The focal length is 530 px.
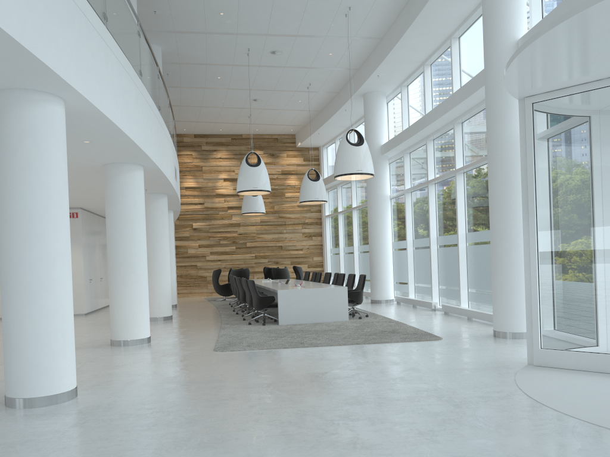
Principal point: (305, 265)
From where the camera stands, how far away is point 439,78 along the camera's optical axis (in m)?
12.6

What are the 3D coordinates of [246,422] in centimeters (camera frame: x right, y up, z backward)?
(-49, -131, -442)

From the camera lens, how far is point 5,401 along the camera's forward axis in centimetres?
523

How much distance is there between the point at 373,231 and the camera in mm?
15370

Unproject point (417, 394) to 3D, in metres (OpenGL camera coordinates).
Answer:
(1.08, -1.25, -5.08)

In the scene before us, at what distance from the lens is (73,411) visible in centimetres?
495

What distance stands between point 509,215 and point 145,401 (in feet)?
19.5

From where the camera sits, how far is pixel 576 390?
4.99 metres

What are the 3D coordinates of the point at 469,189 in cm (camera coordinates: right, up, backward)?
(352, 162, -1132)

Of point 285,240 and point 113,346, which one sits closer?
point 113,346

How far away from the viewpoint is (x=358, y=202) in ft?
62.9

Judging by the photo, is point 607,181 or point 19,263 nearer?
point 19,263

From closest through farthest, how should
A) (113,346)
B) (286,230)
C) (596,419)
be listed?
(596,419)
(113,346)
(286,230)

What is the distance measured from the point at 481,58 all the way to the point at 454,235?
12.5ft

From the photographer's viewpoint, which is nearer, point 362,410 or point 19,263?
point 362,410

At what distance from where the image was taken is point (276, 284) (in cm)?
1356

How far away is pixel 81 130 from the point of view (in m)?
6.74

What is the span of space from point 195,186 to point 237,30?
10.2 metres

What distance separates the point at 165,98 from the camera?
1127cm

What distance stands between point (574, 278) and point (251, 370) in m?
3.89

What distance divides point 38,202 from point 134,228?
3.84m

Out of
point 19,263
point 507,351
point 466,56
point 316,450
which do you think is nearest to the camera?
point 316,450

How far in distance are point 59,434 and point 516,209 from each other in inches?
269
